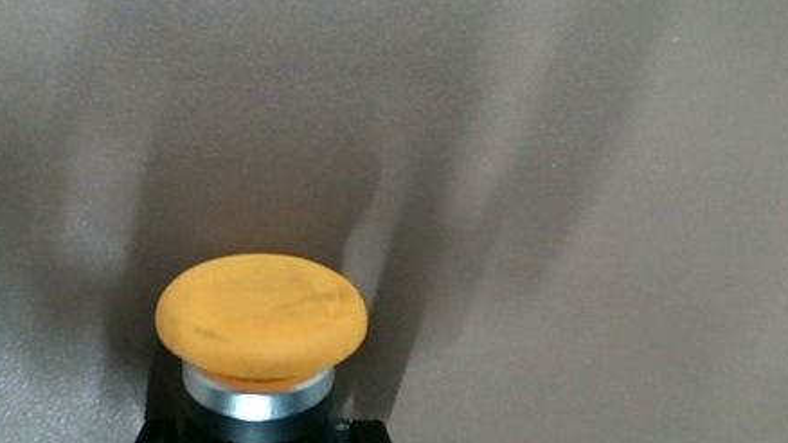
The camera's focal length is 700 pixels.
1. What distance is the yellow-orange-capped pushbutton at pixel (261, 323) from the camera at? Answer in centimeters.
Roughly 12.4 cm
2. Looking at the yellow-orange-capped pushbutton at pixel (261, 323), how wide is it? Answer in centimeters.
Roughly 2.7 cm
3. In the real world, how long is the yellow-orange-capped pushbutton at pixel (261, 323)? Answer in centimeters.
Roughly 3.8 cm
